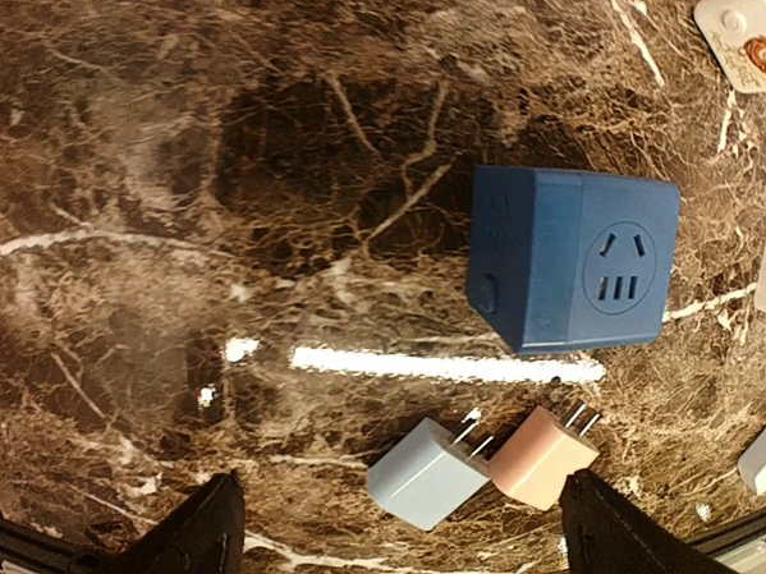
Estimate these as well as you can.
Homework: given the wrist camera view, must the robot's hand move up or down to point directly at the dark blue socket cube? up
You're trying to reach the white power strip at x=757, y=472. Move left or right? right
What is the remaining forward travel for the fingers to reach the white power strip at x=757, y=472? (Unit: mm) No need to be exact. 91
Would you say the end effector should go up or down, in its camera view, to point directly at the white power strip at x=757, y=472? down
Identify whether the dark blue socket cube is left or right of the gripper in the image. right
